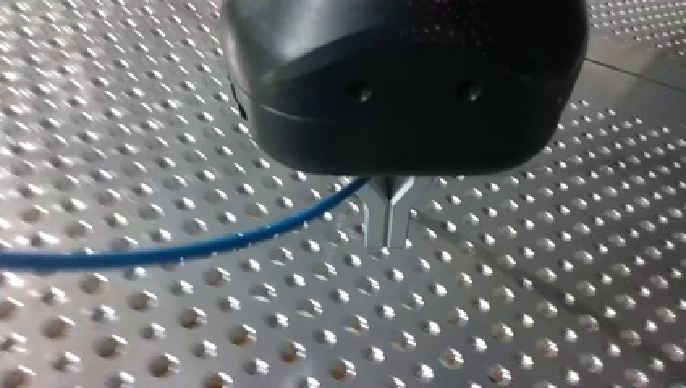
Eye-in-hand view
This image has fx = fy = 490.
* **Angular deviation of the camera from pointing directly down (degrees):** 46°
